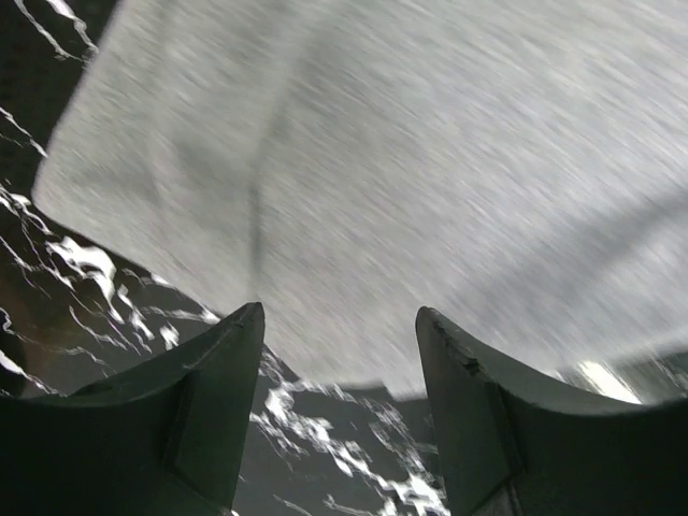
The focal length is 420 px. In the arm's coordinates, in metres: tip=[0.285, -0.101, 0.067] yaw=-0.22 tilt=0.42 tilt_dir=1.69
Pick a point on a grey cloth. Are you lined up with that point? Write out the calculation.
Grey cloth: at (347, 163)
Going straight down, the gripper lands at: (360, 245)
Error right in the picture ≈ -0.007 m
Error up in the picture ≈ 0.039 m
Picture right, in the arm's axes = (cos(yaw), sin(yaw)) = (cos(-0.22), sin(-0.22)) = (0.976, -0.218)
Picture up, in the arm's axes = (-sin(yaw), cos(yaw)) = (0.218, 0.976)
Move = error right * picture right + error up * picture up = -0.007 * (0.976, -0.218) + 0.039 * (0.218, 0.976) = (0.002, 0.040) m
New position = tip + move = (0.285, -0.101) + (0.002, 0.040) = (0.287, -0.061) m
Distance to move = sqrt(0.002^2 + 0.040^2) = 0.040 m
Lined up (within 0.02 m)? 0.040 >= 0.02, so no
